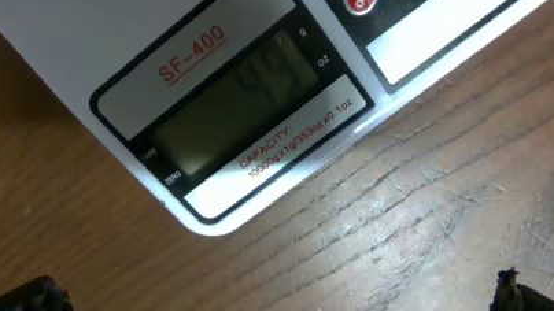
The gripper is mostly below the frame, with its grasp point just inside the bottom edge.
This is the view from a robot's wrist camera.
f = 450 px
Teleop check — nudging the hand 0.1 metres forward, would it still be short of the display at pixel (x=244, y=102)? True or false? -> False
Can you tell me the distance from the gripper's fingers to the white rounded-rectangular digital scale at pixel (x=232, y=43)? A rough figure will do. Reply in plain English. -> My estimate: 0.08 metres.
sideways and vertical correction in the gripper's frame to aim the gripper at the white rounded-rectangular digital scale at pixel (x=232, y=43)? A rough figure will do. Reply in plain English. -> It's 0.01 metres left and 0.04 metres up in the gripper's frame.
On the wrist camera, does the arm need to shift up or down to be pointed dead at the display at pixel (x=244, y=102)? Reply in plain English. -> It's up.
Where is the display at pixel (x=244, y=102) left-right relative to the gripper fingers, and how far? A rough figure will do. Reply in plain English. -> Should be 0.01 metres left.
